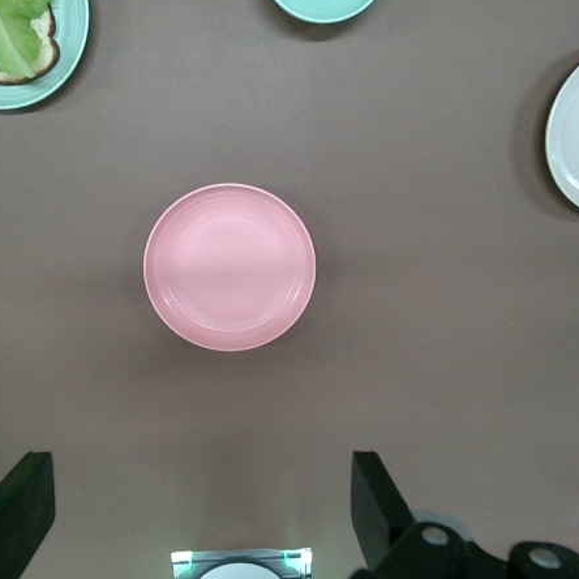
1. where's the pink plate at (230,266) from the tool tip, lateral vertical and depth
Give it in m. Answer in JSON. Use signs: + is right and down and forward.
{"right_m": 0.002, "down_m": -0.030, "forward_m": 0.443}
